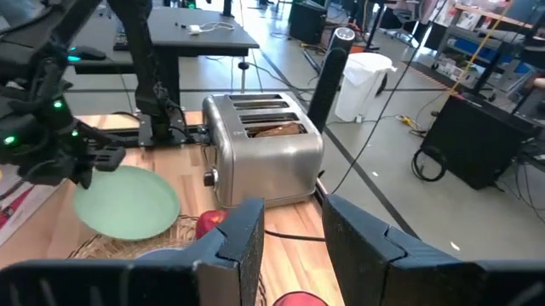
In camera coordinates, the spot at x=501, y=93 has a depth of three hundred two centimetres.
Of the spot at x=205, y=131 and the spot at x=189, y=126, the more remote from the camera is the spot at x=189, y=126.
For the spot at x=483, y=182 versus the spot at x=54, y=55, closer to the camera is the spot at x=54, y=55.
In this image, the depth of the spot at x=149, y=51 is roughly sixty-one centimetres.
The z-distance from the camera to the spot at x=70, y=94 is two hundred thirty-four centimetres.
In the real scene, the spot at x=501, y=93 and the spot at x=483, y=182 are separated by one hundred fifty-one centimetres, point to point.
